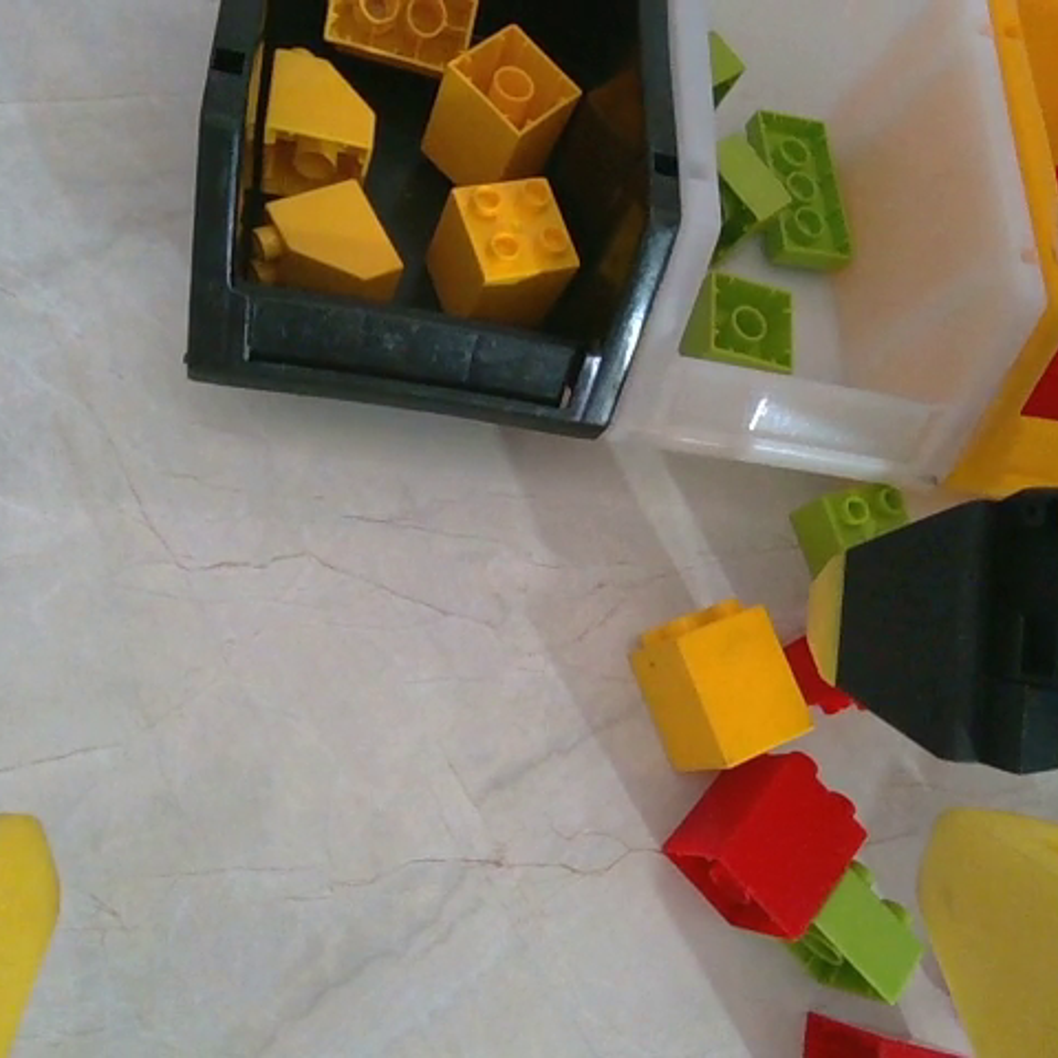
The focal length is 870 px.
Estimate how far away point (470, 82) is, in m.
0.261
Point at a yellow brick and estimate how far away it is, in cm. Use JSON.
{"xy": [719, 684], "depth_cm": 24.2}
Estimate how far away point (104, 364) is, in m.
0.251
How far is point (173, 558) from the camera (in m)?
0.241
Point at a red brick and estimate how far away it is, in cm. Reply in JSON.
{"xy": [768, 838], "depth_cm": 23.3}
